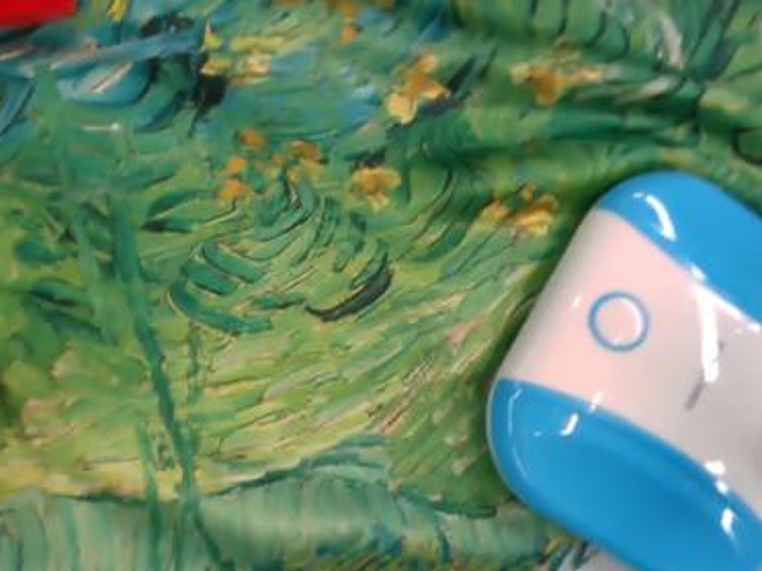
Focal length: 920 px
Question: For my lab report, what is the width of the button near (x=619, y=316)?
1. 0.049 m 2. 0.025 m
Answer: 2.

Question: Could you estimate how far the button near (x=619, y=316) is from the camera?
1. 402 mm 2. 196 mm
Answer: 1.

